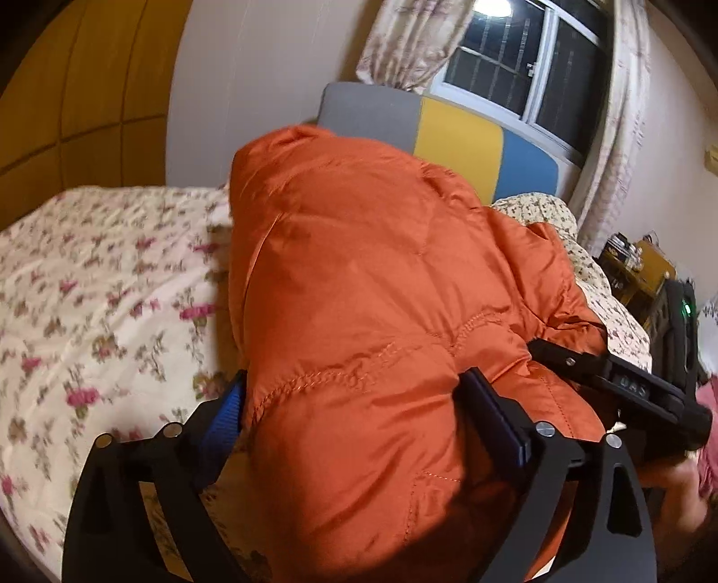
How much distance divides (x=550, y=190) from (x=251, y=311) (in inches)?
57.54

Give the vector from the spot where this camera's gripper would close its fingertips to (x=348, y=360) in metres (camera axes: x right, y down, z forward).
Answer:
(-0.003, -0.015, -0.040)

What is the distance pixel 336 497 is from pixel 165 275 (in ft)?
0.834

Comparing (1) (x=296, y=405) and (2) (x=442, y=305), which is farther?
(2) (x=442, y=305)

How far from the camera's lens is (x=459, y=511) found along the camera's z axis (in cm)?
7.0

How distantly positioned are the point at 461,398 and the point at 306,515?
73mm

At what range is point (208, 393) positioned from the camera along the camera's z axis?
0.498 feet

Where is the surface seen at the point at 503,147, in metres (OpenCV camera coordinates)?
(0.631, -0.669, 0.950)

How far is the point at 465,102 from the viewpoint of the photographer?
3.665 feet

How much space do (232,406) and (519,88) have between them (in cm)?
191.6

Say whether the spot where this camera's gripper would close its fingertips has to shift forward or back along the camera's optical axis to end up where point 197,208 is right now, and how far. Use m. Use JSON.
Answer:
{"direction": "forward", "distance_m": 0.196}

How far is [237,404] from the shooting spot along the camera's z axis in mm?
90

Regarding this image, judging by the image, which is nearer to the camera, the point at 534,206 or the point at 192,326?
the point at 192,326

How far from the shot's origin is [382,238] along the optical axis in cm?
12.7

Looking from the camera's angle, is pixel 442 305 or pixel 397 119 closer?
pixel 442 305

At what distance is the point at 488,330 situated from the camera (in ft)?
0.426

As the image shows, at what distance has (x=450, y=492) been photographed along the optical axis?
0.244 ft

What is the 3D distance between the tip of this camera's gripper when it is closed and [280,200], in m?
0.103

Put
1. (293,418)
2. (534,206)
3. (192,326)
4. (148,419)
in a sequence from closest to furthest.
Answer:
(293,418), (148,419), (192,326), (534,206)

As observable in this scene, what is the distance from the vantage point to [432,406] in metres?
0.092

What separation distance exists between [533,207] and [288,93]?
1.290 m

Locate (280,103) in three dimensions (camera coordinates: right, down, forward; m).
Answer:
(-0.392, -0.979, 1.075)

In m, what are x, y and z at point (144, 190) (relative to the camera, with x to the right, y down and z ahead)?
(-0.390, -0.200, 0.360)

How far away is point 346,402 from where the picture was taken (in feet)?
0.267

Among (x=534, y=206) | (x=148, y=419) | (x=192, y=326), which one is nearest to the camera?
(x=148, y=419)

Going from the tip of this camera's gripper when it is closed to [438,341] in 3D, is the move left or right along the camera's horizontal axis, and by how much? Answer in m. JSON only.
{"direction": "right", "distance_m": 0.033}

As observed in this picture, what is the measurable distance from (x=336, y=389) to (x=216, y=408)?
1.67 inches
